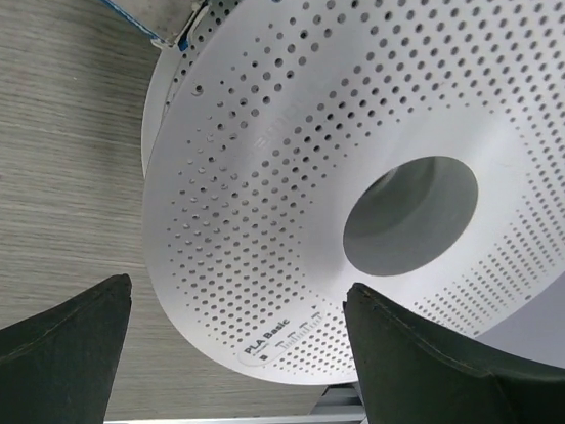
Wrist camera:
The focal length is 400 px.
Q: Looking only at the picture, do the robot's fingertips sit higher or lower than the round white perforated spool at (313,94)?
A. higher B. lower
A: B
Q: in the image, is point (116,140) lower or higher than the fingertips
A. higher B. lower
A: A
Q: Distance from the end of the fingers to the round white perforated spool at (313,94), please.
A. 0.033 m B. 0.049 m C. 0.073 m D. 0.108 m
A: C
